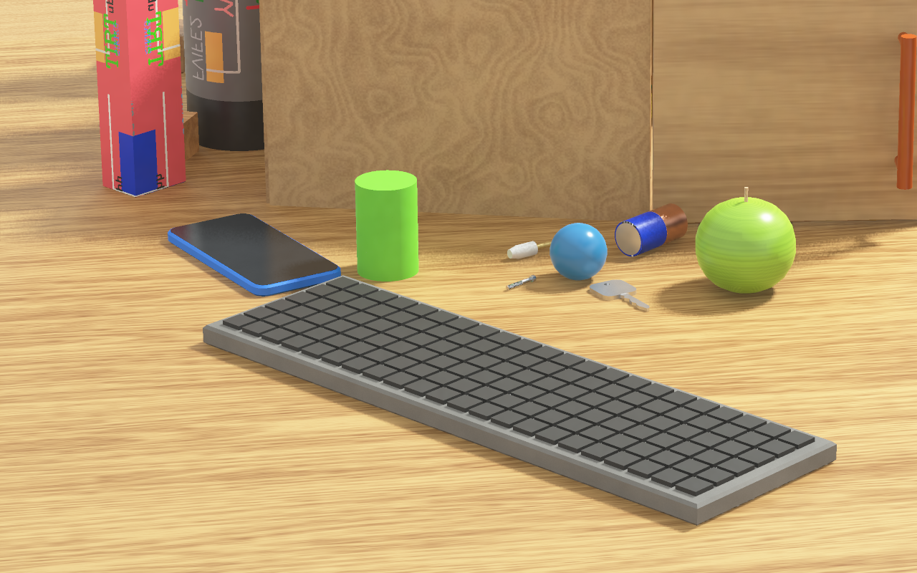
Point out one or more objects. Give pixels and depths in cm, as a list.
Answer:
- ball [578, 251]: 253.4 cm
- plug [526, 249]: 259.7 cm

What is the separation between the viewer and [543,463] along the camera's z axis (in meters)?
2.250

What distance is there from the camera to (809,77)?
261.7 cm

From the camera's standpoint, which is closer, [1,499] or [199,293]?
[1,499]

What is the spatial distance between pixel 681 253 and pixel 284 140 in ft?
1.018

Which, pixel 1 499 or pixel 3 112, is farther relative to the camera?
pixel 3 112

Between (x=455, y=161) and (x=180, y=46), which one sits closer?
(x=455, y=161)

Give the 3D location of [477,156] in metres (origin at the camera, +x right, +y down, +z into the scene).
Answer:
(0.014, -0.094, 2.672)

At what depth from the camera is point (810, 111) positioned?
8.617 feet

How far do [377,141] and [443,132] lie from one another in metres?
0.050

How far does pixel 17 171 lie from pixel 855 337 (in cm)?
70.0

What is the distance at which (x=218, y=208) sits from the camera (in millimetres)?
2708

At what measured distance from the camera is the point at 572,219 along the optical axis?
267.5cm

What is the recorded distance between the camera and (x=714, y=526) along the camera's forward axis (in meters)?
2.173

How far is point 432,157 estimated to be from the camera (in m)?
2.678

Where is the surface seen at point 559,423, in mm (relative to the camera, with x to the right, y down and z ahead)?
(63, 85, 2277)

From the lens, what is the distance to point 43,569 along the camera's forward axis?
213.1cm

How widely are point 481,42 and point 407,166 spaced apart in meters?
0.111
